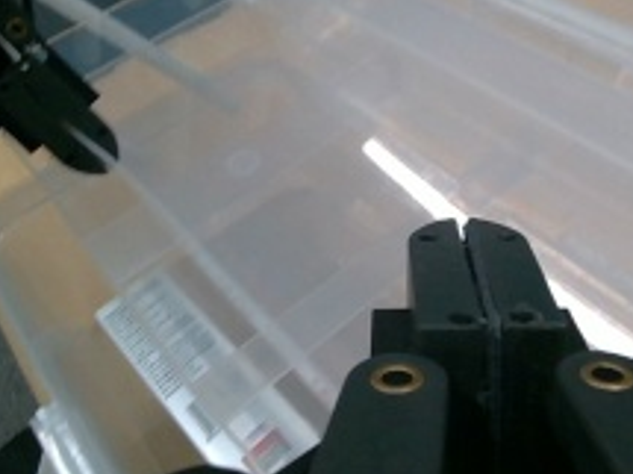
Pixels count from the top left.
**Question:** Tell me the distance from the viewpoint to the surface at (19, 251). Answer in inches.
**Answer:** Close to 14.1 inches.

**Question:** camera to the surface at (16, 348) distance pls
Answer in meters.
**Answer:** The surface at (16, 348) sits about 0.419 meters away.

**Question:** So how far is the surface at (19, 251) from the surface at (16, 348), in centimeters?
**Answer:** About 9.1 centimeters apart.

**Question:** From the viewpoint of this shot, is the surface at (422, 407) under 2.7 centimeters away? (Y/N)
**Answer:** N.

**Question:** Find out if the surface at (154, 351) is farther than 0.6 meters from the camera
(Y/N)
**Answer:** N.

